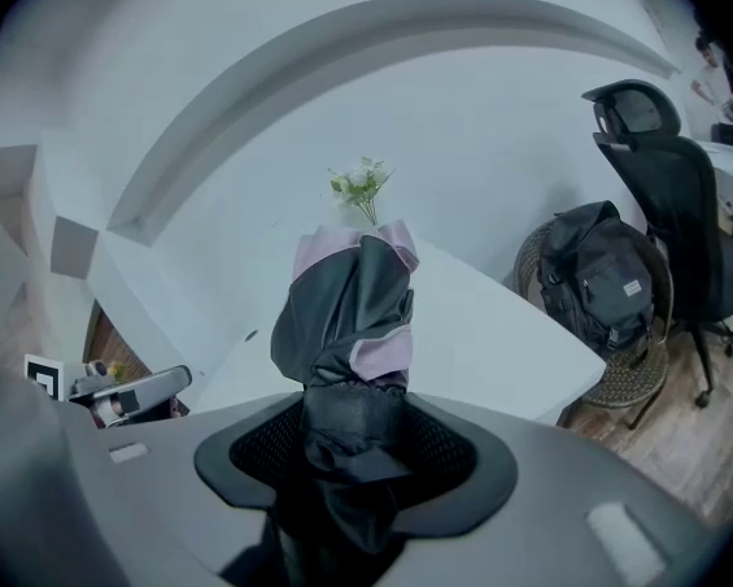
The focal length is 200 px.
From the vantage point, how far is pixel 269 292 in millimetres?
687

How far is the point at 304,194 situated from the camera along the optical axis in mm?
566

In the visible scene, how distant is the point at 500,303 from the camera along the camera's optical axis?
0.248 meters

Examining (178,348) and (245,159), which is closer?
(245,159)

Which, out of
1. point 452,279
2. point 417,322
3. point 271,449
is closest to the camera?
point 271,449

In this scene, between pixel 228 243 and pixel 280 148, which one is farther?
pixel 228 243

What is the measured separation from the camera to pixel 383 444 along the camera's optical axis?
80 mm

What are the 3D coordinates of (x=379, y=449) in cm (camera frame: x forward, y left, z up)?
(7.8, -0.7, -7.4)

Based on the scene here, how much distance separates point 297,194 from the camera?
1.851ft

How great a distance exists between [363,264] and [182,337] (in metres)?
1.063

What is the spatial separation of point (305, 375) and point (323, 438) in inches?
1.31

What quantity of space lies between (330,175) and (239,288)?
1.744 ft

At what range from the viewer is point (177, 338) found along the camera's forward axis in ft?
2.147

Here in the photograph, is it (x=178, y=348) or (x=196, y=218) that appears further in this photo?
(x=178, y=348)

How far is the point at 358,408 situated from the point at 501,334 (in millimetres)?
207

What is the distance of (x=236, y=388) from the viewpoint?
387mm

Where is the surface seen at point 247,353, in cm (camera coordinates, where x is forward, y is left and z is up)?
(54.7, 38.2, -19.4)

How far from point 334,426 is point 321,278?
0.077m

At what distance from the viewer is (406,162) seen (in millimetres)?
543

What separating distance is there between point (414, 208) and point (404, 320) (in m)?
0.586

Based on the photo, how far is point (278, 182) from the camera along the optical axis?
0.544 metres

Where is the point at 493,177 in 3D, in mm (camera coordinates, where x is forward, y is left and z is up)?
(561, -440, 399)

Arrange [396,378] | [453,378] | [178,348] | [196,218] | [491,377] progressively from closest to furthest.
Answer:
[396,378] < [491,377] < [453,378] < [196,218] < [178,348]
